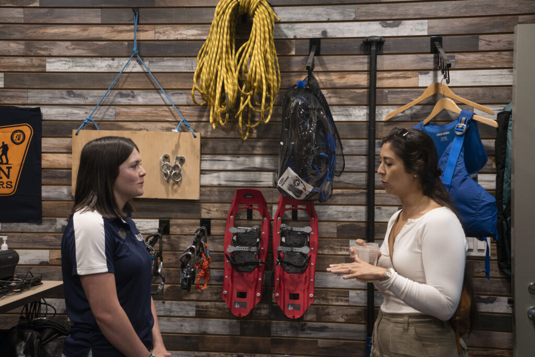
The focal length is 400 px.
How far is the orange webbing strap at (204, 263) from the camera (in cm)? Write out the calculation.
Edges: (204, 242), (202, 290)
Physical size ≈ 31.7 cm
Size in pixels = sqrt((204 - 202)^2 + (290 - 242)^2) = 48 px
Depth = focal length * physical size / size in pixels = 400 * 31.7 / 48 = 264.2 cm
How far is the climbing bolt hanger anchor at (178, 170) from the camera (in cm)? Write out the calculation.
Edges: (180, 156), (175, 182)
Physical size ≈ 19.0 cm
Size in pixels = sqrt((180 - 175)^2 + (182 - 156)^2) = 26 px
Depth = focal length * physical size / size in pixels = 400 * 19.0 / 26 = 292.3 cm
